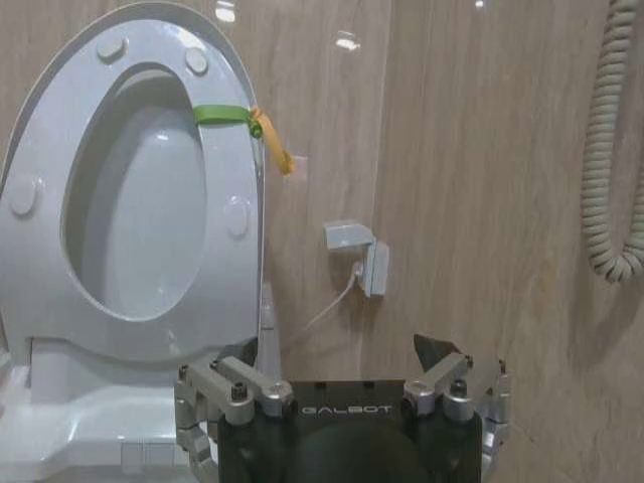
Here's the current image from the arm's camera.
Query: distance camera pixel (8, 176)
Result: Around 43.8 centimeters.
Query: distance camera pixel (349, 18)
Result: Around 80.5 centimeters.
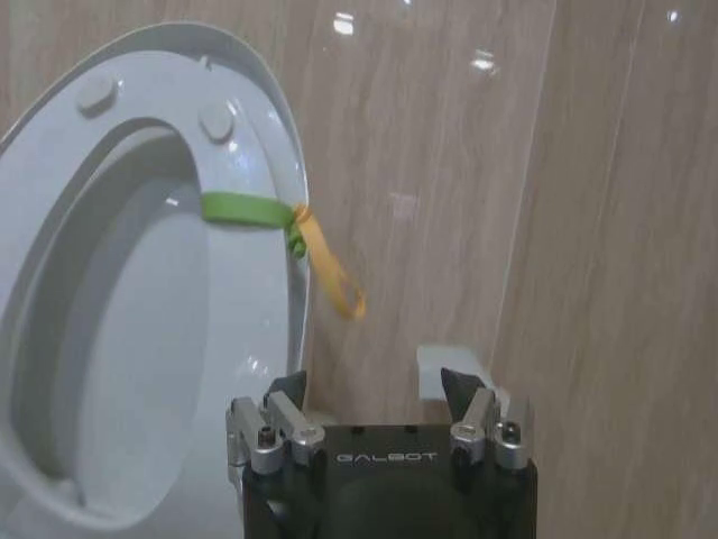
Query: distance camera pixel (586, 321)
Result: Around 38.9 centimeters.
Query: distance camera pixel (592, 327)
Result: Around 37.6 centimeters.
